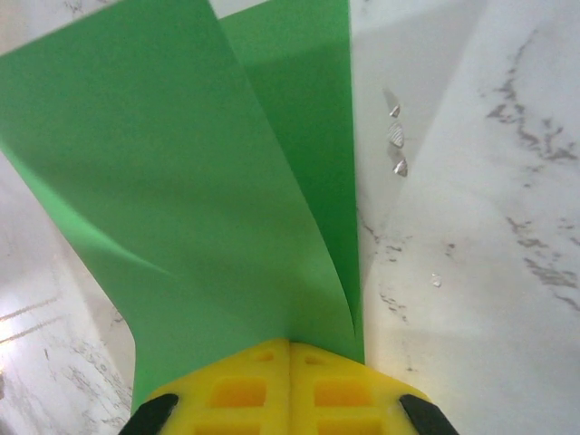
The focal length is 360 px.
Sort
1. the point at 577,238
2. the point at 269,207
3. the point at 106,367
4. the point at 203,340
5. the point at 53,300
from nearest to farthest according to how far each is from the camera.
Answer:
1. the point at 577,238
2. the point at 269,207
3. the point at 203,340
4. the point at 106,367
5. the point at 53,300

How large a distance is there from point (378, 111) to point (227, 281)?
0.193 feet

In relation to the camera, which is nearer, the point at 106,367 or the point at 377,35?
the point at 377,35

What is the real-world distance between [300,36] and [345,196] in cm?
3.2

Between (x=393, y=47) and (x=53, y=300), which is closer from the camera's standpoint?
(x=393, y=47)

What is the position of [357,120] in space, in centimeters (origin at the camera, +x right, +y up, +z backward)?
(1.3, 1.9, -6.8)

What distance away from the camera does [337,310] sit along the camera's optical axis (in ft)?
0.261

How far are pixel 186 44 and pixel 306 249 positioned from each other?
0.170 feet

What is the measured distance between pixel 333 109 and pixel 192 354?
0.305 ft

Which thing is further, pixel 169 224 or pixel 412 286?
pixel 169 224

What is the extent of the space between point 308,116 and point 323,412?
54 mm

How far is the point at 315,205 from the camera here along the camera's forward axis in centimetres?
7.6

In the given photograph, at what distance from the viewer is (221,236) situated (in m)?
0.092

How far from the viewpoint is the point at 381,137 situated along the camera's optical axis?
6.6 cm

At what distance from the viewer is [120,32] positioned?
0.082 m

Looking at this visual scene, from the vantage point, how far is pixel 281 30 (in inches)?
2.78

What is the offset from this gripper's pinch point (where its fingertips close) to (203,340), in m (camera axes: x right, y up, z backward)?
(-0.028, -0.002, -0.020)

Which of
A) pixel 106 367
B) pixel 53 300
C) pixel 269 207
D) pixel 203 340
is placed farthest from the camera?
pixel 53 300

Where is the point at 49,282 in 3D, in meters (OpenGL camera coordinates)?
(-0.127, -0.033, -0.187)

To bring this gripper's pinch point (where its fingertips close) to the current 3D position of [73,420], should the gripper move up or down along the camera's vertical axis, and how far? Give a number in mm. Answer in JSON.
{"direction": "down", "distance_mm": 87}

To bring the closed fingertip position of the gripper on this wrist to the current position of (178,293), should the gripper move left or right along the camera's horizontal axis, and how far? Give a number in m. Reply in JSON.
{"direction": "left", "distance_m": 0.036}

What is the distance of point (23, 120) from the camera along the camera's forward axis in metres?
0.109

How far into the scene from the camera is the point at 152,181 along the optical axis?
9.7 centimetres

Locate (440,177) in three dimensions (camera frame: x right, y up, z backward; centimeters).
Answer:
(2.6, 0.7, -6.1)

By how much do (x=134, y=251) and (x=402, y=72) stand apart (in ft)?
0.312

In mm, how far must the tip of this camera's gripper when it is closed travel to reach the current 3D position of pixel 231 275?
27

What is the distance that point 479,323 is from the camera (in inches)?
2.49
